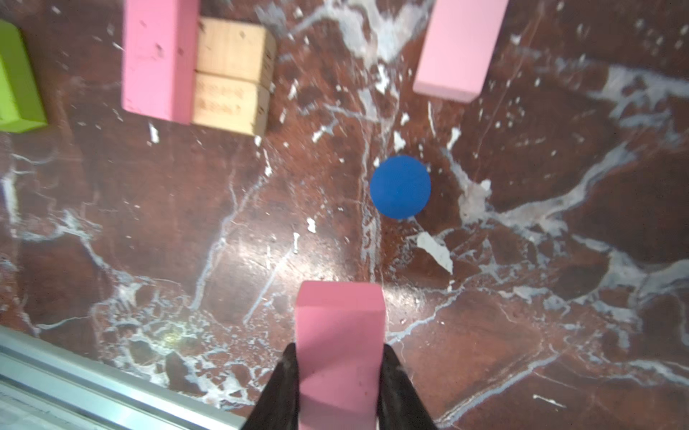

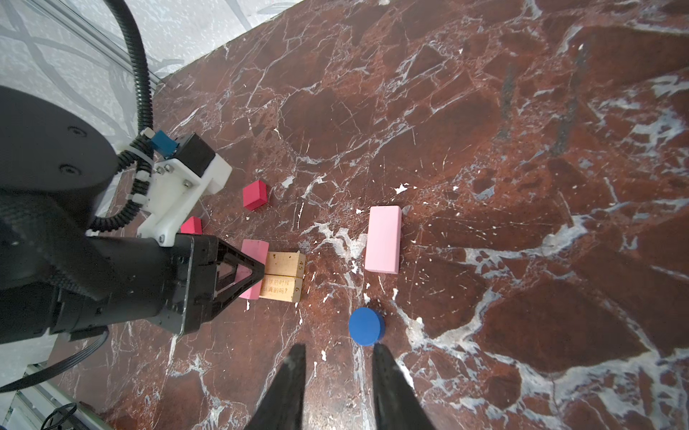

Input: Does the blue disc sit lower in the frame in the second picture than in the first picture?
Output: Yes.
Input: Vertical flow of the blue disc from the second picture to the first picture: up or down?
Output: Up.
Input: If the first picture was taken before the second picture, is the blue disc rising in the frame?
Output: No.
